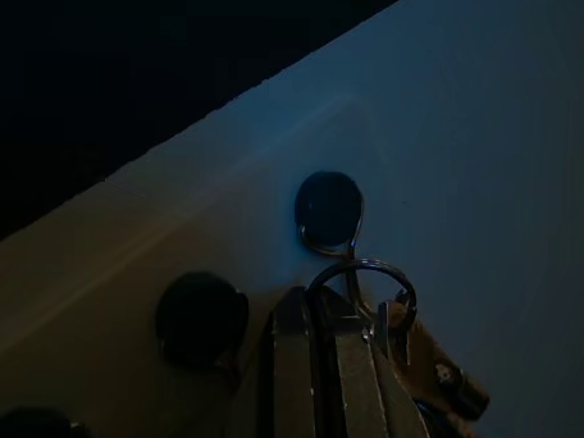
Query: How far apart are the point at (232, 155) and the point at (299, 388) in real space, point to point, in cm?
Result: 5.4 centimetres
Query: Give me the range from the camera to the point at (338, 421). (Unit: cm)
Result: I'd estimate 7.0 centimetres.
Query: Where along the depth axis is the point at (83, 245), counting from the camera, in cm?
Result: 9.3 centimetres or so.
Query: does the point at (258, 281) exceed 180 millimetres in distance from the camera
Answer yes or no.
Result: no
